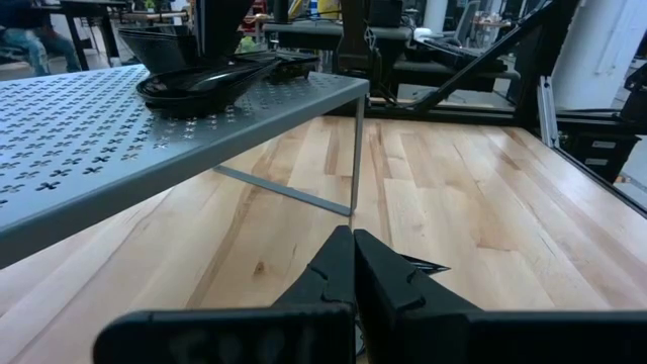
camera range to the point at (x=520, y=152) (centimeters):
57.4
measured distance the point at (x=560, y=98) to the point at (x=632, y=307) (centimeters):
355.5
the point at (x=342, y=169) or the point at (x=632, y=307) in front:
point at (x=632, y=307)
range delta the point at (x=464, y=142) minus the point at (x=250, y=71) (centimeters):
37.0
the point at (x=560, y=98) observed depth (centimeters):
309.4
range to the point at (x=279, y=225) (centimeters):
37.8
